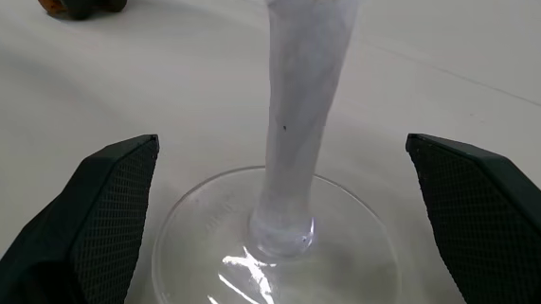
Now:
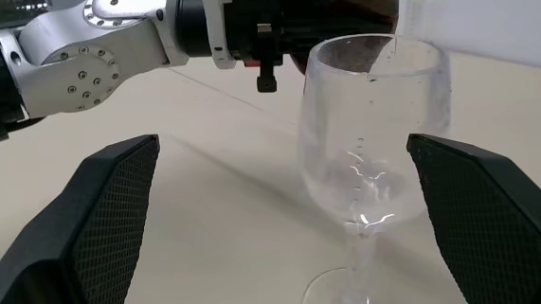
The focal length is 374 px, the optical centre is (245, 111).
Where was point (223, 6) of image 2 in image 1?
out of view
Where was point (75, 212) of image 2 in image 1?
on the gripper
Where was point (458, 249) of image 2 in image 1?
on the gripper
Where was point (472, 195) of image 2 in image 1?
on the gripper
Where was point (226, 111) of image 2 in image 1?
out of view
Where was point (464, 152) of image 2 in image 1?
on the gripper
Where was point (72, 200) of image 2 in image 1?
on the gripper
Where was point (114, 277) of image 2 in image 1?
on the gripper
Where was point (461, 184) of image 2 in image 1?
on the gripper
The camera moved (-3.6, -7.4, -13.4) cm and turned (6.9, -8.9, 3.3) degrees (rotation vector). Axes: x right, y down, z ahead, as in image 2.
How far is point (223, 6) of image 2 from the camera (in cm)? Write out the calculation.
Same point in image 1: out of view, so can't triangulate
Depth ≈ 22.3 cm
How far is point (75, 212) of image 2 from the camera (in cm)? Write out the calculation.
Same point in image 1: it moves with the camera, so can't triangulate
Depth ≈ 6.3 cm
